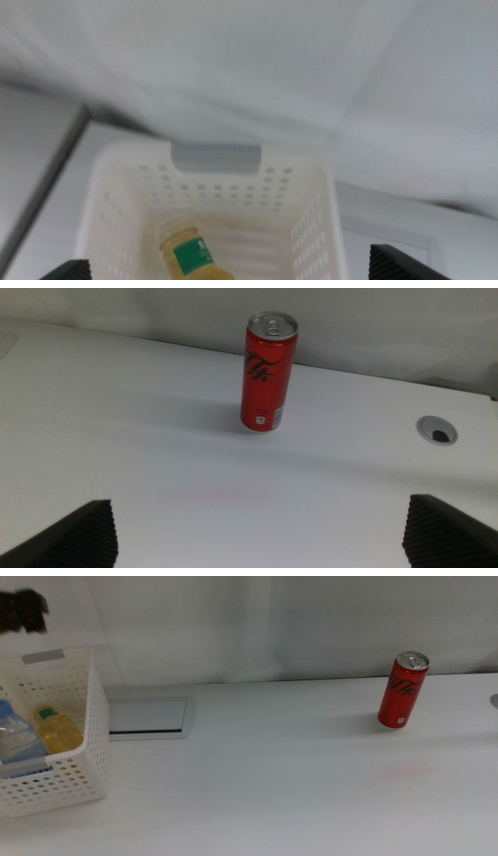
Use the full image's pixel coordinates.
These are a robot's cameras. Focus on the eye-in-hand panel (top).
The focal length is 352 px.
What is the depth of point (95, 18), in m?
0.265
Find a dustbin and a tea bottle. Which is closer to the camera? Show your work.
Dustbin: at (214, 156), depth ~ 28.4 cm
Tea bottle: at (190, 253), depth ~ 32.6 cm
Compare the depths: 28.4 < 32.6
Closer: dustbin
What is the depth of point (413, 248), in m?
0.389
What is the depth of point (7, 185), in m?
0.387
